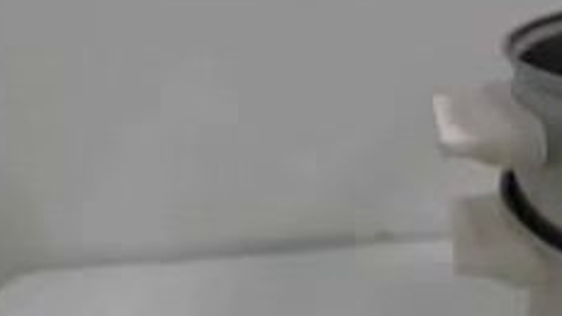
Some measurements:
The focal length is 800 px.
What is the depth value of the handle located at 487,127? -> 0.347 m
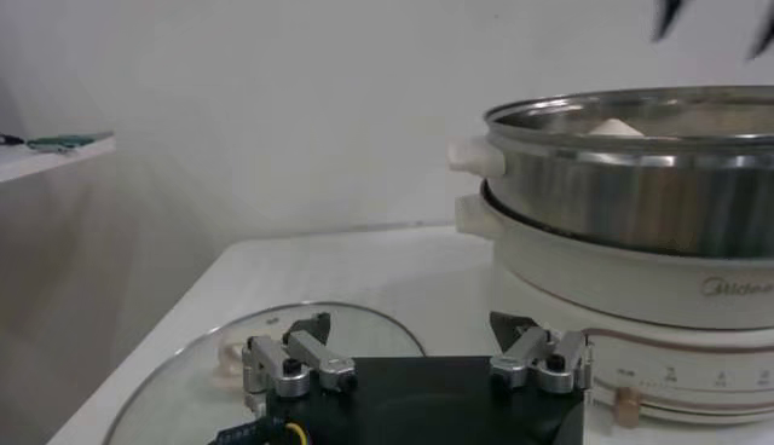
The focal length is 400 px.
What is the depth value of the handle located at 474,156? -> 0.333 m
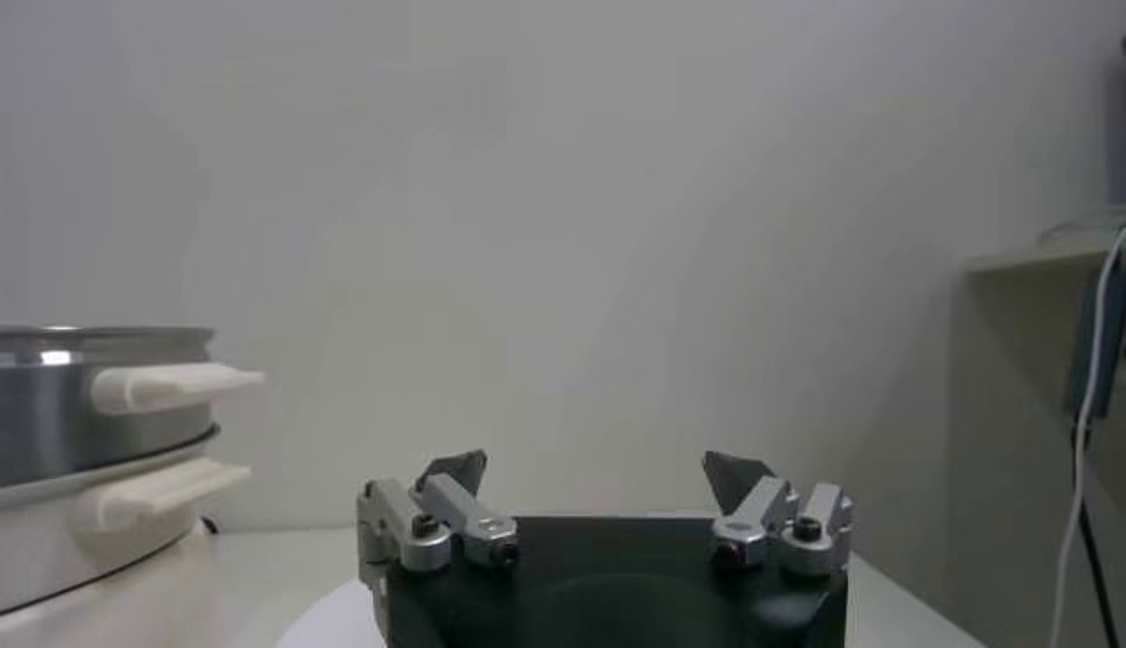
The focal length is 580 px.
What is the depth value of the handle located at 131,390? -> 0.309 m
